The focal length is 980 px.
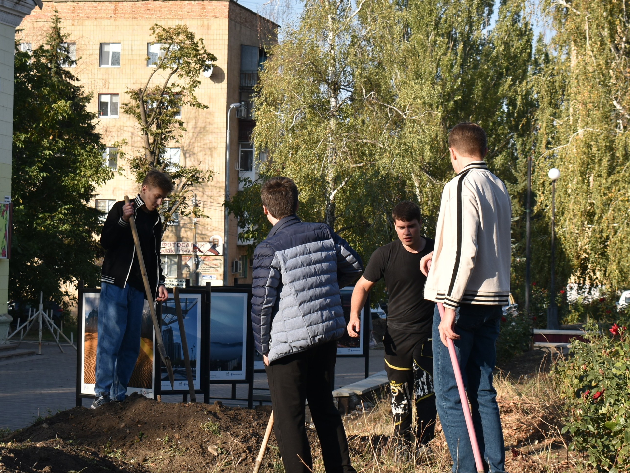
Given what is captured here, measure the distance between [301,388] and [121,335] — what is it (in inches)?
131

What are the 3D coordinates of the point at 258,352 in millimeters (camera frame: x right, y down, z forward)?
(-332, 670, 5691)

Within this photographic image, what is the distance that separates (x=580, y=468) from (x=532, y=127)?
3462 cm

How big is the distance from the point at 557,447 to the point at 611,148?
18.3 meters

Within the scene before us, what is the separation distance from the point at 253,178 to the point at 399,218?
45434mm

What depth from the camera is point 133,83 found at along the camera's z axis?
2018 inches

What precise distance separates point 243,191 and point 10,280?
27.7 ft

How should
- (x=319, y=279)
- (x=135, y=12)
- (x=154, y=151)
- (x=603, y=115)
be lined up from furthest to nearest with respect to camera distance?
(x=135, y=12) → (x=154, y=151) → (x=603, y=115) → (x=319, y=279)

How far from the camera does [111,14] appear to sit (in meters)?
51.4

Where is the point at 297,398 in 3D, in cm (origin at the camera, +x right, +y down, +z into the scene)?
(-10, 92, 557)

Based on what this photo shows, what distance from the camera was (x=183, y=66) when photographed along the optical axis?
41751mm

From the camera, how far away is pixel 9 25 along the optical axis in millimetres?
22242

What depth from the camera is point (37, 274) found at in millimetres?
32184

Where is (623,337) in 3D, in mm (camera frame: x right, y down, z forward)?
(3016, 981, 9747)

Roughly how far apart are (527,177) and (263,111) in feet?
28.7

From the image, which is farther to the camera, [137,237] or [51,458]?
[137,237]

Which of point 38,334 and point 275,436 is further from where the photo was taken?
point 38,334

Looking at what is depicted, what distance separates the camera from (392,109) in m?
30.3

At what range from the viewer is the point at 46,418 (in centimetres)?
818

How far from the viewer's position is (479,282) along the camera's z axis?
204 inches

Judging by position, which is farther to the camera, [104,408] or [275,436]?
[104,408]

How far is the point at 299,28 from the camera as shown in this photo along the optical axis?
31.0 m

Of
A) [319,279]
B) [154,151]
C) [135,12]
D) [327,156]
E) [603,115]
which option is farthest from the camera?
[135,12]
